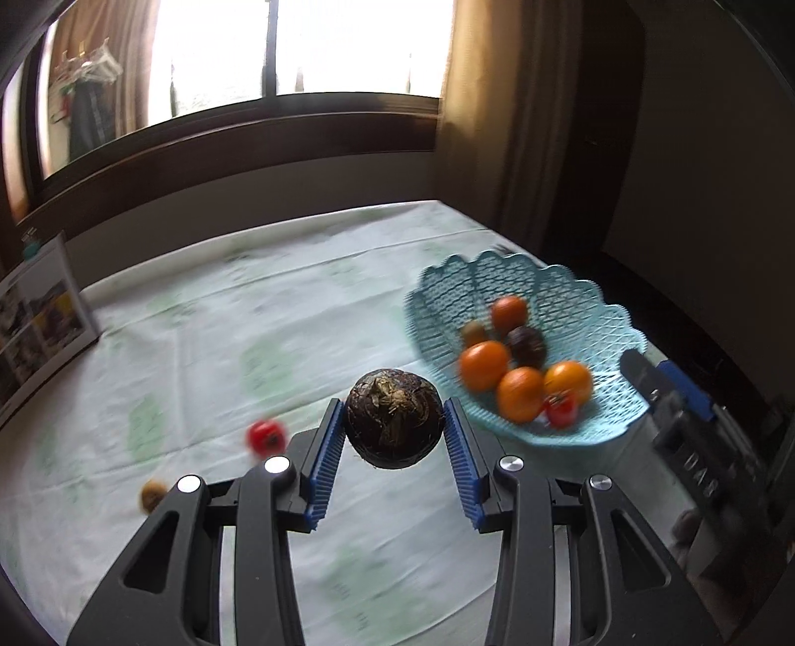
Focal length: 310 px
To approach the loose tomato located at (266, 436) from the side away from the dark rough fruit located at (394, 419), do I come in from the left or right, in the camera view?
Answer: left
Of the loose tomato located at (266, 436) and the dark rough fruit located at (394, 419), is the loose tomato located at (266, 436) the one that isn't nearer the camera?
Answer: yes
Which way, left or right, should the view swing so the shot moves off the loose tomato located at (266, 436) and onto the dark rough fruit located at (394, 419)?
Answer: right
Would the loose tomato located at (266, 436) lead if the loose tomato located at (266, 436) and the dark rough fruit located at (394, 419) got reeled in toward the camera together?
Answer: no
